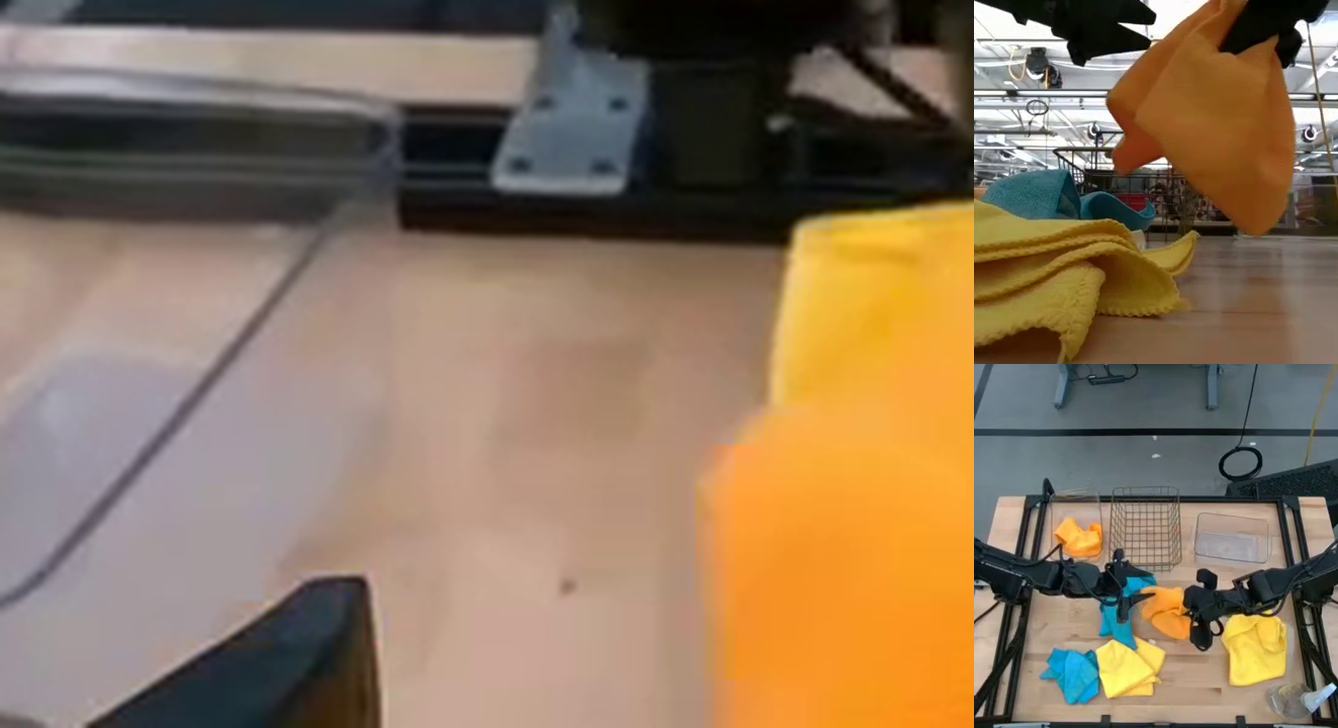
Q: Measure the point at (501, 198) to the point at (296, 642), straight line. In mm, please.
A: Taking depth into account, the point at (501, 198) and the point at (296, 642) are 528 millimeters apart.
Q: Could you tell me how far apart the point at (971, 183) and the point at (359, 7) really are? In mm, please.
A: distance from the point at (971, 183) to the point at (359, 7) is roughly 2525 millimeters
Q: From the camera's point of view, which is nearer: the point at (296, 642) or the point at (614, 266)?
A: Of the two, the point at (296, 642) and the point at (614, 266), the one nearest the camera is the point at (296, 642).
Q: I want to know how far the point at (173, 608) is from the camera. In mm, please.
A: The point at (173, 608) sits 466 millimeters from the camera.
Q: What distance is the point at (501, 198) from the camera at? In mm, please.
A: The point at (501, 198) sits 616 millimeters from the camera.
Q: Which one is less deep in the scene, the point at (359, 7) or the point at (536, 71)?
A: Looking at the point at (359, 7) and the point at (536, 71), the camera sits closer to the point at (536, 71).
